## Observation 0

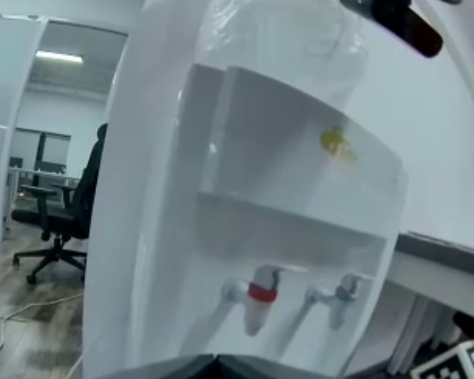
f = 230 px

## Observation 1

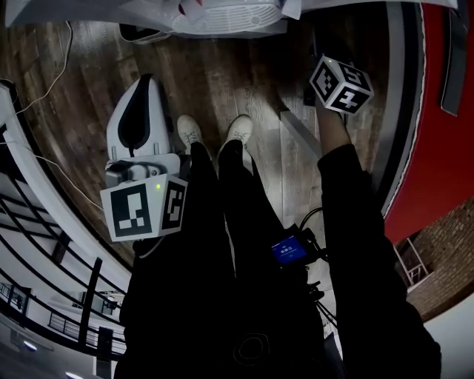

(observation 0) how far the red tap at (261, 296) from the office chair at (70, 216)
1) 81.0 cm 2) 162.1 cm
2
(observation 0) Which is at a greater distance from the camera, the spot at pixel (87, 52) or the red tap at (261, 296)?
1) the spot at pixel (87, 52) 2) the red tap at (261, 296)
1
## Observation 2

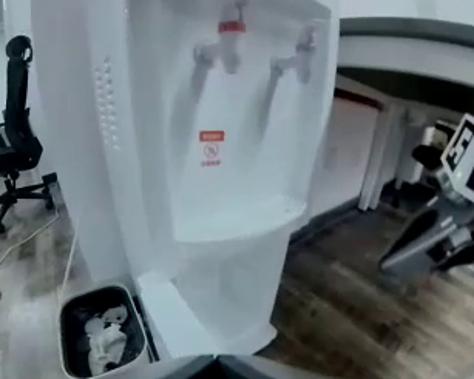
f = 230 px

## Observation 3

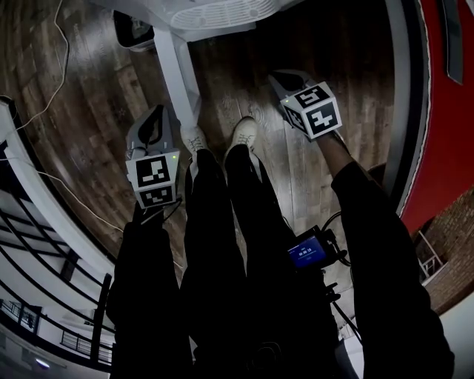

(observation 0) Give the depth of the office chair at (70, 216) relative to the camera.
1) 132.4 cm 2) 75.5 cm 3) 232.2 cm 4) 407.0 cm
1
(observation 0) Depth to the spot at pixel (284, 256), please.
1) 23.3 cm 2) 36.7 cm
1
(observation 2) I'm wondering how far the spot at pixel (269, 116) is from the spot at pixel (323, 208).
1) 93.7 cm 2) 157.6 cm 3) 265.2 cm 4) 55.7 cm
1
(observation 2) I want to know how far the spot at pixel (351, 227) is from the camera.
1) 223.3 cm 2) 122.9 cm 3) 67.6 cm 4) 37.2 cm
2
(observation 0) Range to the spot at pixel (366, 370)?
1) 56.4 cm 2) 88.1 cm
2
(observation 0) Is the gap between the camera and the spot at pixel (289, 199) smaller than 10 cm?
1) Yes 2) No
2
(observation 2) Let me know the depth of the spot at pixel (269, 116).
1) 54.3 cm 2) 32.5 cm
2
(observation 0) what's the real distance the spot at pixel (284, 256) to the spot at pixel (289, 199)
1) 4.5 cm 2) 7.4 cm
2
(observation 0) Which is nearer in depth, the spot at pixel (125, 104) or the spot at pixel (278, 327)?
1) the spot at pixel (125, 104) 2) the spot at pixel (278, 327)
2
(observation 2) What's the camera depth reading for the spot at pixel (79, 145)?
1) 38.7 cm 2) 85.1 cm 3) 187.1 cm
1
